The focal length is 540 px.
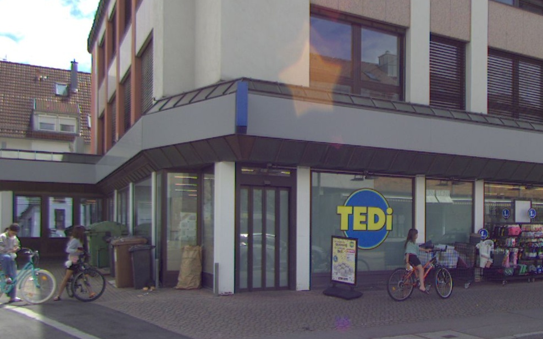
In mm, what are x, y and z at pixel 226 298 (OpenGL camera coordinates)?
(-822, -2268, -9945)

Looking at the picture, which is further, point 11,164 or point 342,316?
point 11,164

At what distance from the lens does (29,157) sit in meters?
20.6

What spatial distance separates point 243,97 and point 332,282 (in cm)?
434

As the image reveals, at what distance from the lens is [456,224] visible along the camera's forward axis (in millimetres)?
13113

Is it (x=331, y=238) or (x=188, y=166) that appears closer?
(x=331, y=238)

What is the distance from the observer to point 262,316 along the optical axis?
8.60 meters

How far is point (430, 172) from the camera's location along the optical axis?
12.9 metres

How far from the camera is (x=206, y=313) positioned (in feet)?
28.5

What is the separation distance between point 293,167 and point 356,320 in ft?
12.9

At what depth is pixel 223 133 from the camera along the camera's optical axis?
1013 centimetres

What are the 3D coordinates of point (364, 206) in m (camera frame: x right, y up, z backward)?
(2.10, -0.81, -12.06)

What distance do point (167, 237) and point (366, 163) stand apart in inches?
183

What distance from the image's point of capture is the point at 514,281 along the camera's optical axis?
41.3 feet

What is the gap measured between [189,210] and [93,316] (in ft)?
13.8

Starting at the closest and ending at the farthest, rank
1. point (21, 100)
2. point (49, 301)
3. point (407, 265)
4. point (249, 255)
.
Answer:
1. point (49, 301)
2. point (407, 265)
3. point (249, 255)
4. point (21, 100)

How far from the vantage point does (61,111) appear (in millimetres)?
38144

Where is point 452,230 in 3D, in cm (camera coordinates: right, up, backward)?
(453, -144, -1306)

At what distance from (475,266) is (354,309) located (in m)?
5.49

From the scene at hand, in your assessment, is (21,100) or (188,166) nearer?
(188,166)

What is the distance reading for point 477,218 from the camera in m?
13.4

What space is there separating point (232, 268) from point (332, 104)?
3698 millimetres

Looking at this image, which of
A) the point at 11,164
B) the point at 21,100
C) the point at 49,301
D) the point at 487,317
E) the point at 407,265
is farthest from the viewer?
the point at 21,100
